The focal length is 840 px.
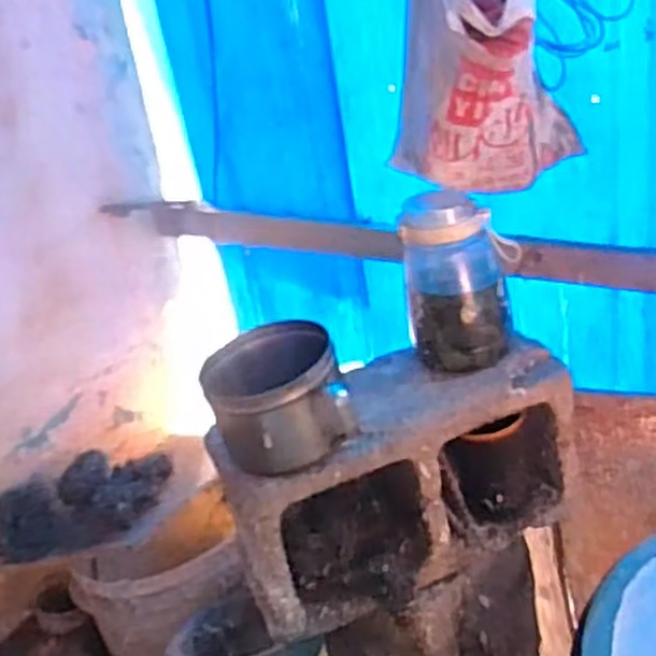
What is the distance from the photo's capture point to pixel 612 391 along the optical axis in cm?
110.2

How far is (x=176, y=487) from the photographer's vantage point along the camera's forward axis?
1242 millimetres

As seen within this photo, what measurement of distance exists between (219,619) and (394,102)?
0.68 metres

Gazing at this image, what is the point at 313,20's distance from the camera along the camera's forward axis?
3.499 feet

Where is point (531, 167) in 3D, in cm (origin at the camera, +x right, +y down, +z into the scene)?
(23.7, -18.6, 94.0)

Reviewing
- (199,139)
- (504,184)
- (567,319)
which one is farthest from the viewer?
(199,139)

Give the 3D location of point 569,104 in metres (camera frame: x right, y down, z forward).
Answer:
(0.278, -0.256, 0.924)

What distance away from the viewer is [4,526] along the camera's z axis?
3.856 ft

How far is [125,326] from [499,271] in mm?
637

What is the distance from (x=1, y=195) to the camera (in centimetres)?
113.4

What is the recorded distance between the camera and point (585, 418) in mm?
1137

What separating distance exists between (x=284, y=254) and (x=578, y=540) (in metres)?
0.63

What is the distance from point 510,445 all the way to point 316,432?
23.4 centimetres

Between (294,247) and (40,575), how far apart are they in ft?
1.85

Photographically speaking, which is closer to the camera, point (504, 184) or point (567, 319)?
point (504, 184)

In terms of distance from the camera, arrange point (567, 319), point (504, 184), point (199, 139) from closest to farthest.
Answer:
point (504, 184) → point (567, 319) → point (199, 139)

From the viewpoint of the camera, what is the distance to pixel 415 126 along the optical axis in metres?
0.96

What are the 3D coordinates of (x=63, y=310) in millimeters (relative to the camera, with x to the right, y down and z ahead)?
(-352, -28, 1236)

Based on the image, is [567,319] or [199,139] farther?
[199,139]

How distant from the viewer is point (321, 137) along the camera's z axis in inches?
44.94

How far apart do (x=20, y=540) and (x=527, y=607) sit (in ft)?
2.16

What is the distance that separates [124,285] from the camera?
1.31 meters
